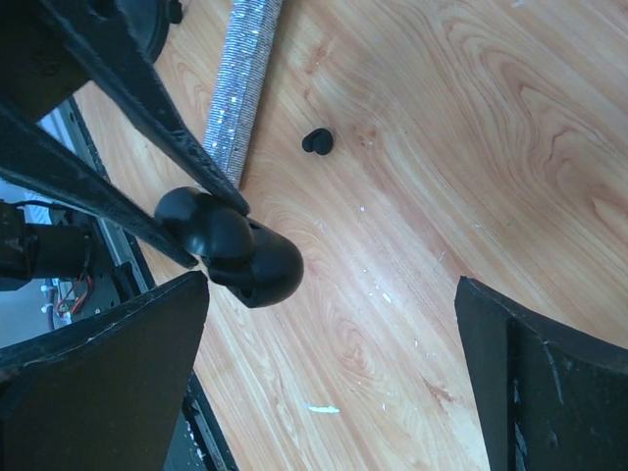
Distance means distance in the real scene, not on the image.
1. How much is the distance from pixel (14, 452) to pixel (410, 204)?
The distance is about 26.7 cm.
2. I need to know which is nearer the camera, pixel (145, 353) or pixel (14, 452).
Pixel (14, 452) is nearer the lens.
3. Need depth of pixel (246, 383) from the camera.
I'd say 38.0 cm.
4. I want the one farther from the camera, pixel (493, 347) or pixel (613, 444).
Pixel (493, 347) is the farther one.
5. Pixel (549, 193) closer than pixel (410, 204)? Answer yes or no.
Yes
